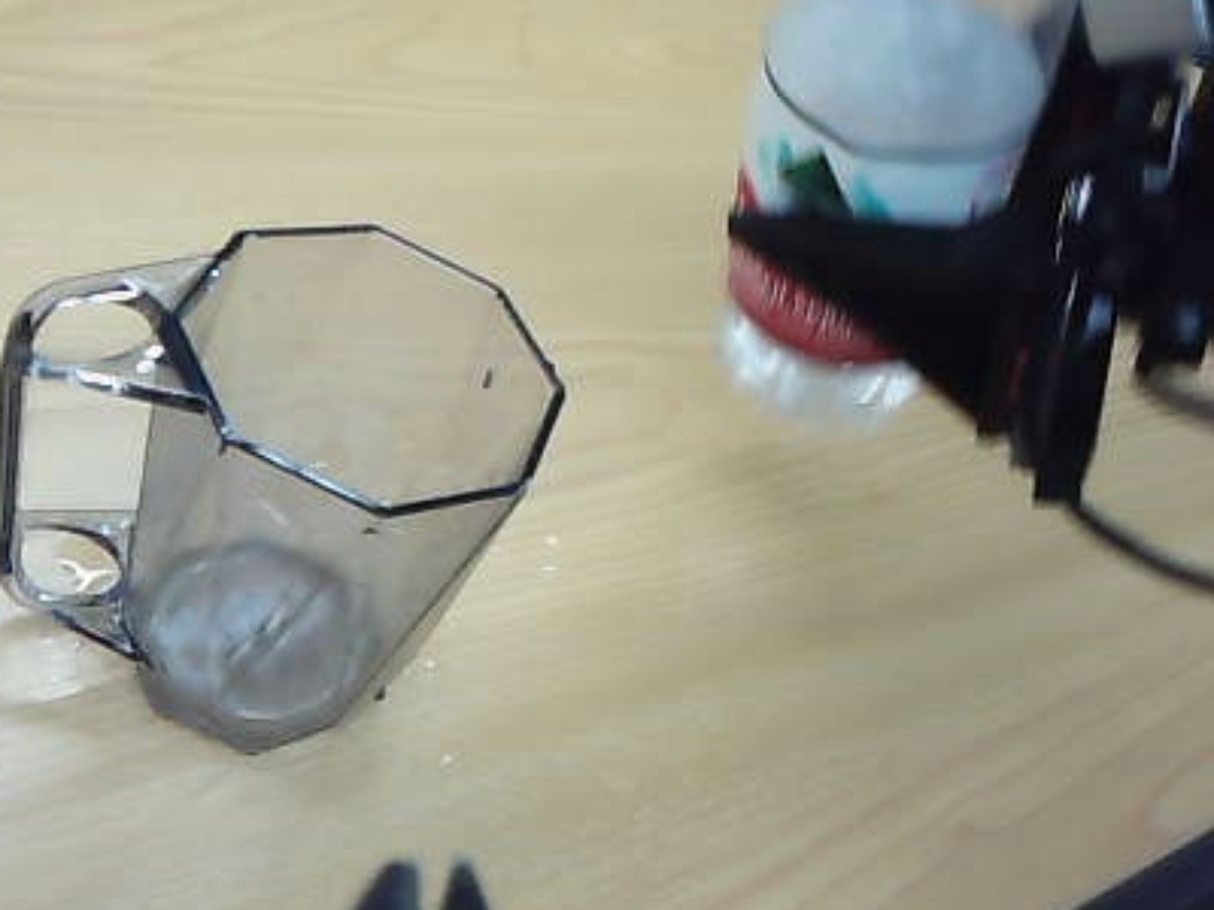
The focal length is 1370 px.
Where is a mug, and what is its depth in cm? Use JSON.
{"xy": [350, 395], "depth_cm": 32.3}
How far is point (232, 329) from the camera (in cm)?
28.8
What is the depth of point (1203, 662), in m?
0.48
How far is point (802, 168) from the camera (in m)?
0.35
